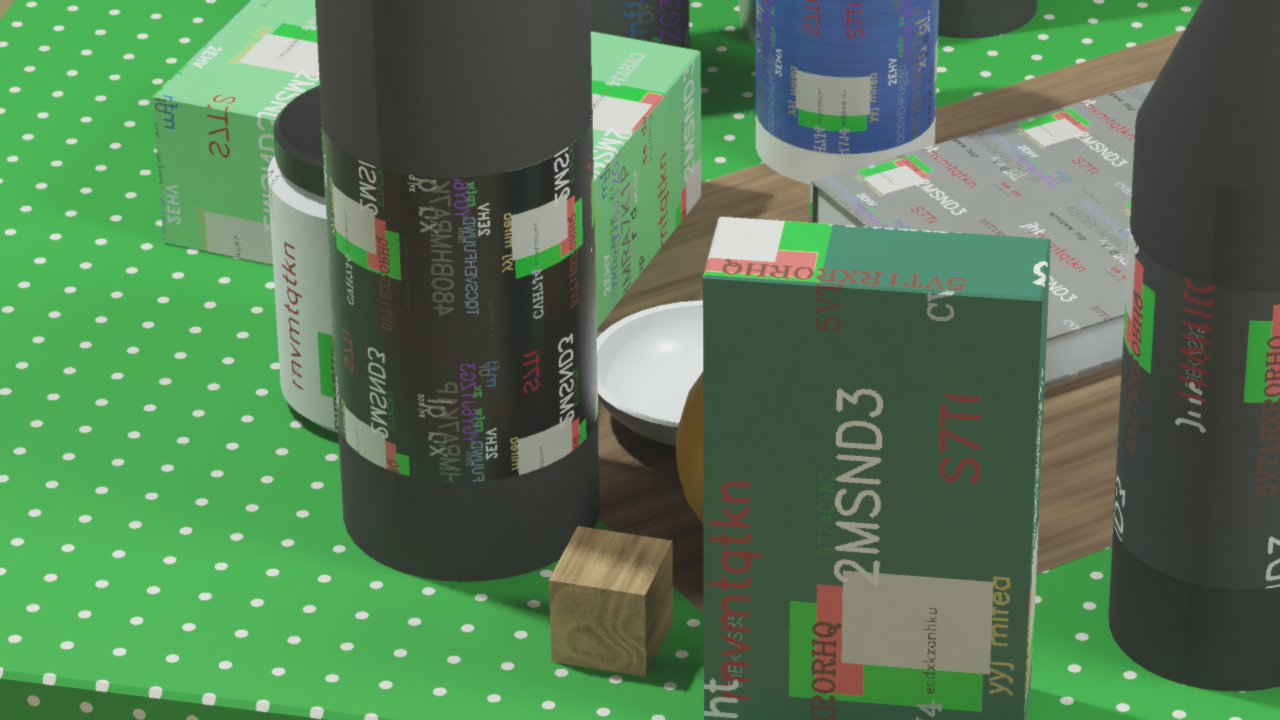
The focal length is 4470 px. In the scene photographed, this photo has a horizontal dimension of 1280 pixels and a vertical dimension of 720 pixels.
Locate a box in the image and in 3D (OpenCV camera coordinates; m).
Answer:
(871,471), at (0.070, 0.034, 1.361)

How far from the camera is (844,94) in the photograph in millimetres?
1694

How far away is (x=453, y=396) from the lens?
145.4cm

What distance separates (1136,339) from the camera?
4.578ft

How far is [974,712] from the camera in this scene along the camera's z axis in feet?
4.601

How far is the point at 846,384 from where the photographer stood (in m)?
1.346

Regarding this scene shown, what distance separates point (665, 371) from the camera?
1595 mm

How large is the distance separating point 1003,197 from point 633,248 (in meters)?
0.141

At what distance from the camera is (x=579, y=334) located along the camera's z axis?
1.469 metres

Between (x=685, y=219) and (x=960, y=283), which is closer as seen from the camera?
(x=960, y=283)

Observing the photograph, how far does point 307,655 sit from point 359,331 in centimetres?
10.7

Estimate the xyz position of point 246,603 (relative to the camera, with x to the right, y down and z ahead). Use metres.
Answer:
(-0.131, 0.081, 1.484)

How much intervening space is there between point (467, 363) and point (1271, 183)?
10.78 inches

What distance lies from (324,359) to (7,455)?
11.7 centimetres

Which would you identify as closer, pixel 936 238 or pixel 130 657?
pixel 936 238

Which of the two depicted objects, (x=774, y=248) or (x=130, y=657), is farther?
(x=130, y=657)

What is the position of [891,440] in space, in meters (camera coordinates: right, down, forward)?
(0.076, 0.024, 1.354)

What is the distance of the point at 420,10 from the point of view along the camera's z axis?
4.529 feet
